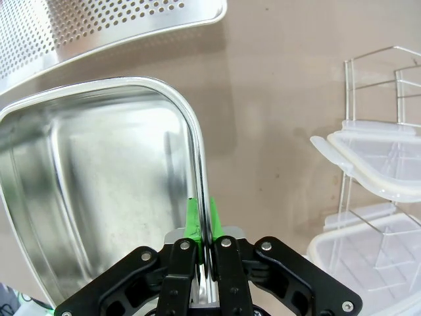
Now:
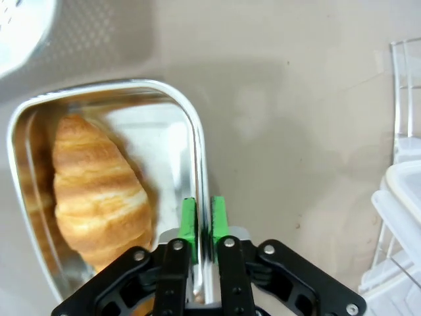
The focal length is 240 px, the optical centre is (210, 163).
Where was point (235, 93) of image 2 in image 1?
[240, 90]
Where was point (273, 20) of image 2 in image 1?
[265, 49]
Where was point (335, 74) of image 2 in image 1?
[301, 81]
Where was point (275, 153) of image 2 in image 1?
[263, 126]
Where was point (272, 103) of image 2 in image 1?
[262, 97]
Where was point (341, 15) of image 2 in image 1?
[308, 45]
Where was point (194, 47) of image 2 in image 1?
[219, 62]
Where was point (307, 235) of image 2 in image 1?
[285, 184]
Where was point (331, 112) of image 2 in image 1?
[298, 104]
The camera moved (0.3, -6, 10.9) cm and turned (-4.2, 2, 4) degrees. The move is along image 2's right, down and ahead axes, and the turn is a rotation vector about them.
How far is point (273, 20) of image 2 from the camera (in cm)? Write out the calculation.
In image 1: (265, 49)
Lens distortion: too large to triangulate
Depth by eye ≈ 14.2 cm
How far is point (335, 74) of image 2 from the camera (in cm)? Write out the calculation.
In image 1: (301, 81)
Lens distortion: too large to triangulate
Depth by eye ≈ 14.9 cm
